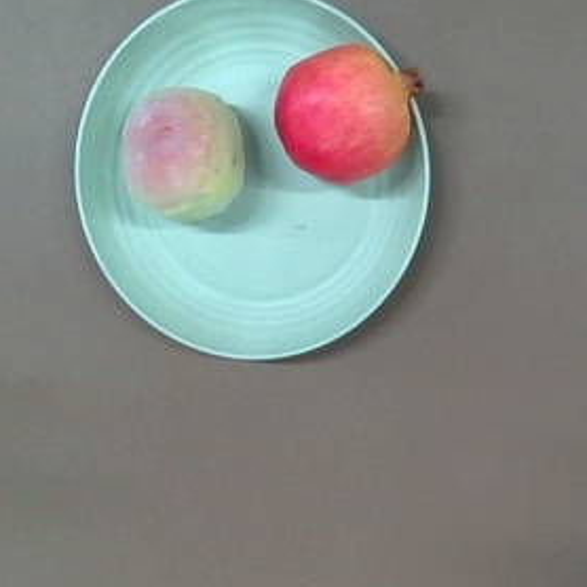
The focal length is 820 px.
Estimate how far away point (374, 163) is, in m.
0.470
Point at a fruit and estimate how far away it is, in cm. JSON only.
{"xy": [341, 110], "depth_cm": 45.1}
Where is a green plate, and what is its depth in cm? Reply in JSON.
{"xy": [271, 279], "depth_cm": 54.2}
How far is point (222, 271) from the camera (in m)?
0.546
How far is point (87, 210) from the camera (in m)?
0.531
